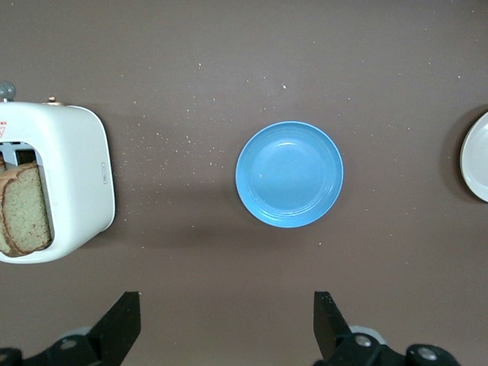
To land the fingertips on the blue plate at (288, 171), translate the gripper 88mm to the right, 56mm up and 397mm forward.
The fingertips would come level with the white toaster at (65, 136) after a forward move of 249mm.
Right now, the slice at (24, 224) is 331mm from the gripper tips.
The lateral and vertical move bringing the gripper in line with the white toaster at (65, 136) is 240mm to the left and 109mm up.
